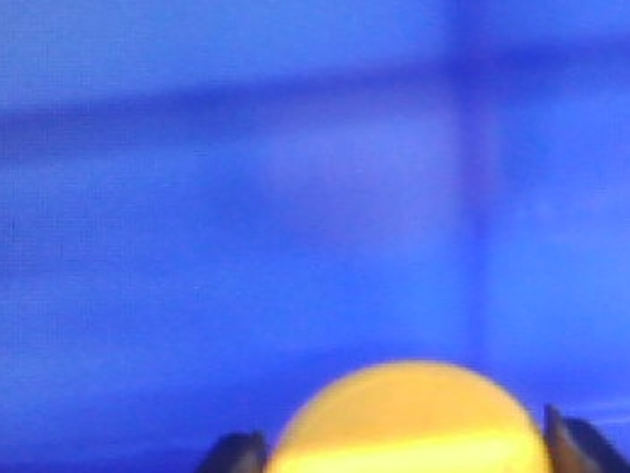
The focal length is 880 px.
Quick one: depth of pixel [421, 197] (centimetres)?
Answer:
11.1 centimetres.
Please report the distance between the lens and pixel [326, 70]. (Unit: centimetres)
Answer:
8.9 centimetres.
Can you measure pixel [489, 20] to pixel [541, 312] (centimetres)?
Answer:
7.3 centimetres.
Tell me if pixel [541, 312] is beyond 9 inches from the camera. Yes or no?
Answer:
No.
